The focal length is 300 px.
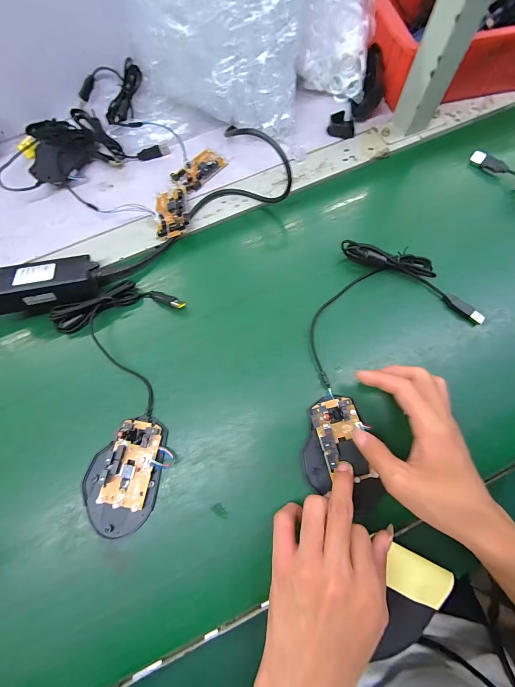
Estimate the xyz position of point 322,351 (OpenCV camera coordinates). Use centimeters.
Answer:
(7.4, 0.9, 33.8)

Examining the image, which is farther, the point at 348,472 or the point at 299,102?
the point at 299,102

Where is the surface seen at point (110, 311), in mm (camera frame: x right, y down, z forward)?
(-178, -38, 360)

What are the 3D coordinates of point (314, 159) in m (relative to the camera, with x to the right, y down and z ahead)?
(0.081, -0.262, 0.424)

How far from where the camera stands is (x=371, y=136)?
1.431 feet

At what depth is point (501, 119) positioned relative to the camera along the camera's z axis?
1.445ft

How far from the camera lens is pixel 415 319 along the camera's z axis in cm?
34.3

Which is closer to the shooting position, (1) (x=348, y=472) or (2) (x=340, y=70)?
(1) (x=348, y=472)

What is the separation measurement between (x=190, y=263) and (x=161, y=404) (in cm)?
19.2

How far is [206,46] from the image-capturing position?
0.35 m

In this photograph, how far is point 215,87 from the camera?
0.38 metres

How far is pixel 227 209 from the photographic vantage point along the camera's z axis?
15.98 inches

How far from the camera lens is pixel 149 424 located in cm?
31.4

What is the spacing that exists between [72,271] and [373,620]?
1.383 ft

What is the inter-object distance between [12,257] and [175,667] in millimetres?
496

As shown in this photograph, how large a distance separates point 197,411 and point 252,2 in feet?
1.44

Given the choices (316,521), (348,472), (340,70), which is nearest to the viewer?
(316,521)

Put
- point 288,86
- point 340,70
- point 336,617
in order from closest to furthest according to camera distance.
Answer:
point 336,617
point 288,86
point 340,70

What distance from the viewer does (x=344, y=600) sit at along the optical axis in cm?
20.2

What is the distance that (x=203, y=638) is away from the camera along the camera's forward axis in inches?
10.43

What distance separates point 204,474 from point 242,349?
0.14 metres

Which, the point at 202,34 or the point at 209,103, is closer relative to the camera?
the point at 202,34

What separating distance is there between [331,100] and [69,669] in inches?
29.55
